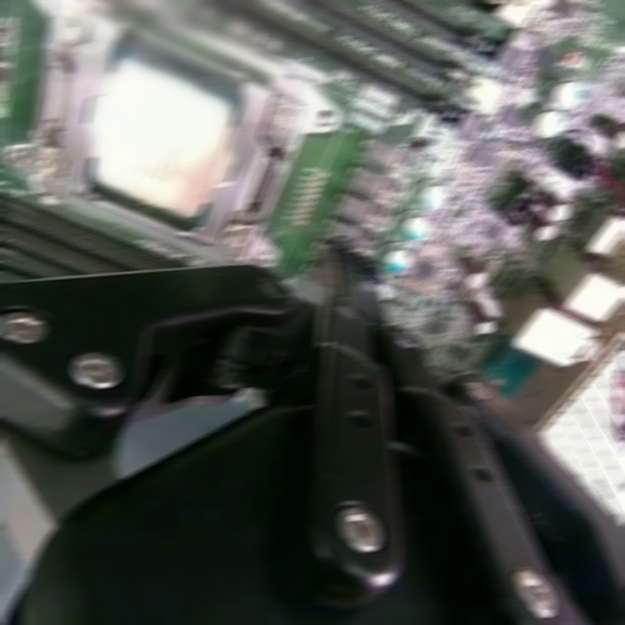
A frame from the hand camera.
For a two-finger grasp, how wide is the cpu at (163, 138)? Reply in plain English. A gripper closing on the cpu at (163, 138) needs an opening of about 4.4 centimetres.
